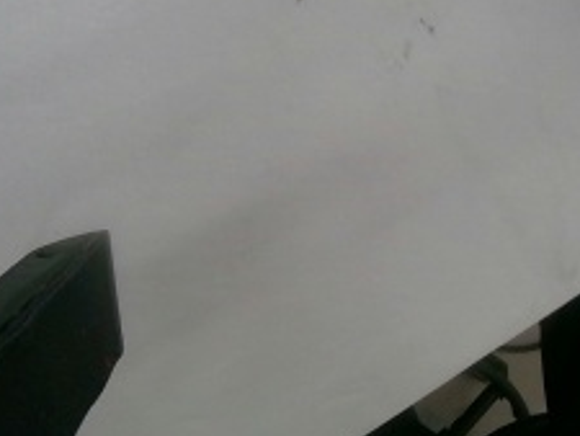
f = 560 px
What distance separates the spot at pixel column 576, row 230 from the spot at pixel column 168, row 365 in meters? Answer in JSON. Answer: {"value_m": 0.167}
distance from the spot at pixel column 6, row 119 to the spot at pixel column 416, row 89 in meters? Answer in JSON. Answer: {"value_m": 0.146}
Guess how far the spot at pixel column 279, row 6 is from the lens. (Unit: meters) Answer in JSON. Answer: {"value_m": 0.205}
